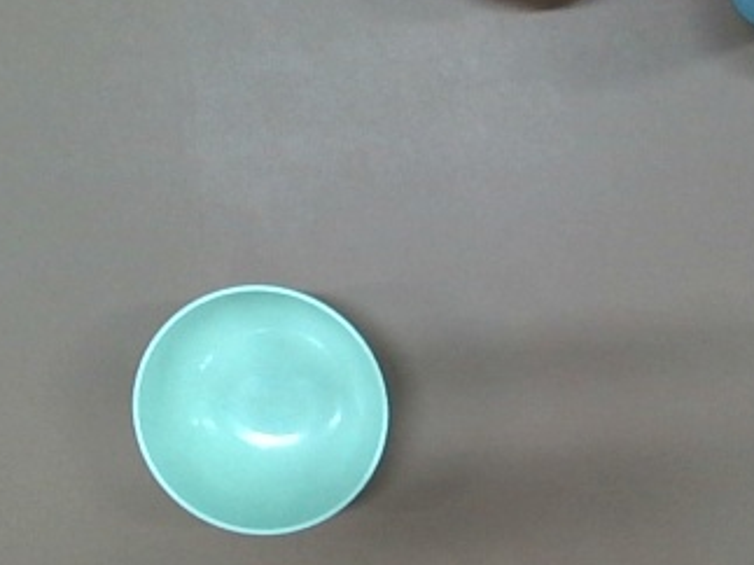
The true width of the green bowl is 5.4 inches.
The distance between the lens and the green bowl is 20.7 inches.
